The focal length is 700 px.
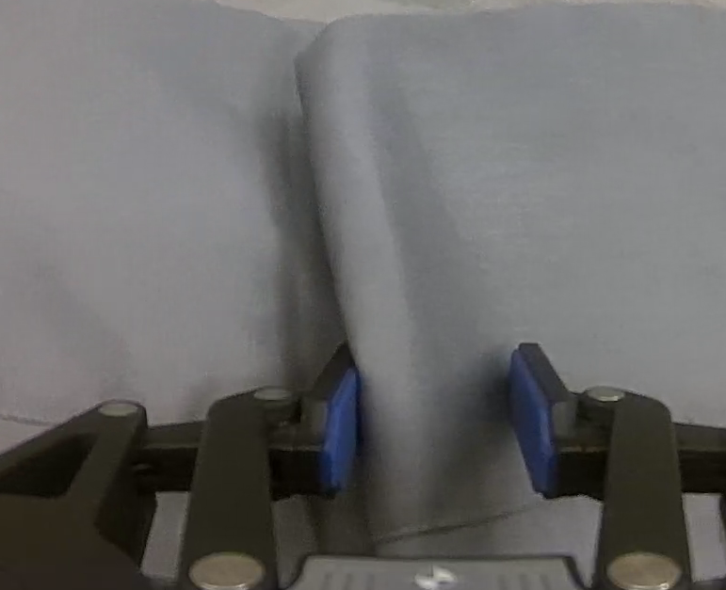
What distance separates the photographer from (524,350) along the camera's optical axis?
132mm

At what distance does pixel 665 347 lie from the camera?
148 mm

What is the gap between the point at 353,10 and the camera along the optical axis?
0.254 m

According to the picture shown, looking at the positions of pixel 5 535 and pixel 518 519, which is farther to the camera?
pixel 518 519

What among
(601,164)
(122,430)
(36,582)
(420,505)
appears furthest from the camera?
(601,164)

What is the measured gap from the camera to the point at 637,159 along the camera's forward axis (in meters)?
0.165

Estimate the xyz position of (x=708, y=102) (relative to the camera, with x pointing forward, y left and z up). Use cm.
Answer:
(17.3, -9.5, 5.2)

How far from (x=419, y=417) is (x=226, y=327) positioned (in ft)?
0.158

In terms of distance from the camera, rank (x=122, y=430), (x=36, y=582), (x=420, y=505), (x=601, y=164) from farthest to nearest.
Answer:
(x=601, y=164), (x=420, y=505), (x=122, y=430), (x=36, y=582)

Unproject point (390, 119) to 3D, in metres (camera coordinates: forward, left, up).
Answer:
(0.159, -0.006, 0.040)

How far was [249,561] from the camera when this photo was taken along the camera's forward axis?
68 millimetres

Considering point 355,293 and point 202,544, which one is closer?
point 202,544

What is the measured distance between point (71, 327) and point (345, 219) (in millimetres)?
66

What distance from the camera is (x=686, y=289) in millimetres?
153

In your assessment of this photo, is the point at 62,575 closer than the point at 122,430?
Yes

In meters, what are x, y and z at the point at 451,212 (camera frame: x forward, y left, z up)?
(0.154, -0.019, 0.018)

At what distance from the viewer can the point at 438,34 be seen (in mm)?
170

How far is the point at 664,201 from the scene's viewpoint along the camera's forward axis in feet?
0.530

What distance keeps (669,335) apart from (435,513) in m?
0.066

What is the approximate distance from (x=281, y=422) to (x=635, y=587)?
58mm

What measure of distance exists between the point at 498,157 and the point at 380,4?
0.432 feet

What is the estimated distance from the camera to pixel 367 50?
0.540 ft

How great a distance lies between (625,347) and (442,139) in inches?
2.49
